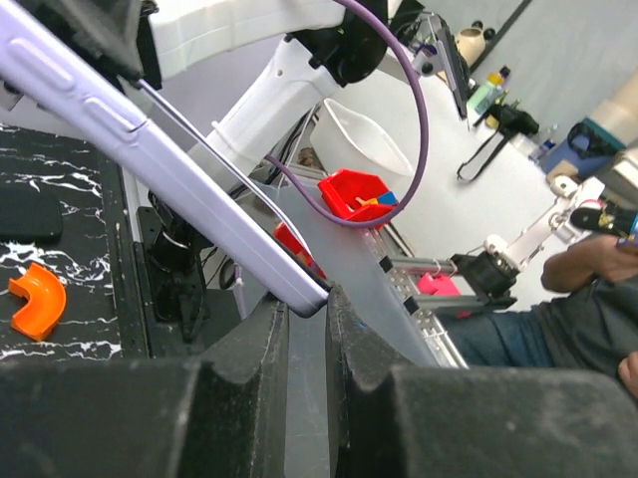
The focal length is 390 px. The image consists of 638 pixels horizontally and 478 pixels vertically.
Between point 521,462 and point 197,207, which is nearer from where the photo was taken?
point 521,462

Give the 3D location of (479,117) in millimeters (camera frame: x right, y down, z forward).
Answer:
(1011, -753, 2330)

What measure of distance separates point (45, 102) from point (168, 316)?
44.1 centimetres

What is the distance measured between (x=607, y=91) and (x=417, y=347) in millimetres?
2189

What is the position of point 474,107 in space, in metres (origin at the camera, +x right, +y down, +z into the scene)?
(1.002, -0.835, 2.394)

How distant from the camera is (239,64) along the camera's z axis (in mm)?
691

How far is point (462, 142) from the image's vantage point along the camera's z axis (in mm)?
2361

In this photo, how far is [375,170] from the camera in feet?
3.612

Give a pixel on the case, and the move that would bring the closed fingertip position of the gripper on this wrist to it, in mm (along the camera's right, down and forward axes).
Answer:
(179,169), offset (-29, -35, -58)

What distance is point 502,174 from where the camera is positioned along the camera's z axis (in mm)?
2174

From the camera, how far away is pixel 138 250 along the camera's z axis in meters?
0.534

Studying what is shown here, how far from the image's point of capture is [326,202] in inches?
35.29

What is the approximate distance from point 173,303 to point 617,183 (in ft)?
6.885

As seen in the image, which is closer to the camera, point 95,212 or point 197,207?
point 197,207

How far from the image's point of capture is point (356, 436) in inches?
2.28

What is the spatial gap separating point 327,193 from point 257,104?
1.566ft

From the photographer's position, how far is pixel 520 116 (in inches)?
87.09

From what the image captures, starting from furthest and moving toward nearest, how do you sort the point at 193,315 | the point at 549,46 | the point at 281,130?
the point at 549,46 > the point at 193,315 > the point at 281,130
